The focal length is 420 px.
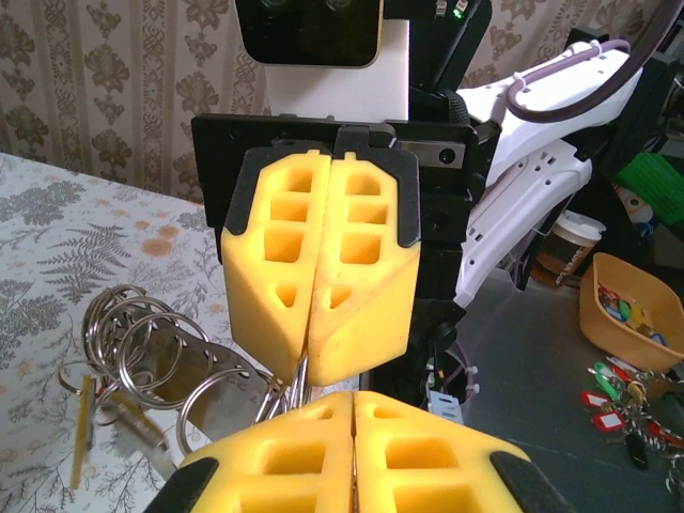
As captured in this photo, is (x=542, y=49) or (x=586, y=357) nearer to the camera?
(x=542, y=49)

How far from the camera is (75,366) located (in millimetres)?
424

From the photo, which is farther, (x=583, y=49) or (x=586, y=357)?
(x=586, y=357)

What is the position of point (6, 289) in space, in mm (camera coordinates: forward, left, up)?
(473, 389, -37)

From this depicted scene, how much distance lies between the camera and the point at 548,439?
0.52 m

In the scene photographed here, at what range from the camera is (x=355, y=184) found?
0.12m

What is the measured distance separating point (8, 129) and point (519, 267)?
37.32 inches

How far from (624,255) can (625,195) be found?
0.28 metres

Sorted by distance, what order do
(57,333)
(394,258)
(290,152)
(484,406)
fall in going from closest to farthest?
(394,258), (290,152), (57,333), (484,406)

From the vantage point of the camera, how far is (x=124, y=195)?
667 mm

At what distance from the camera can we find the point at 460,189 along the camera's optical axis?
159mm

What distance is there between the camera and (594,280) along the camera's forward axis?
0.73 metres

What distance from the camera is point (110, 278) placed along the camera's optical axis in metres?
0.53

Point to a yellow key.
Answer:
(79,444)

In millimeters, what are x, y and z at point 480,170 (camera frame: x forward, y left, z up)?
(162, -52, 34)

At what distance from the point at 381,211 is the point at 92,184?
27.56 inches

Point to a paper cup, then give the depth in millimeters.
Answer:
(572, 237), 740 millimeters

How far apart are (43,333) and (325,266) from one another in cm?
47.6

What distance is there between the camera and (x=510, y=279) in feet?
2.58

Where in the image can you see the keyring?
(144,342)
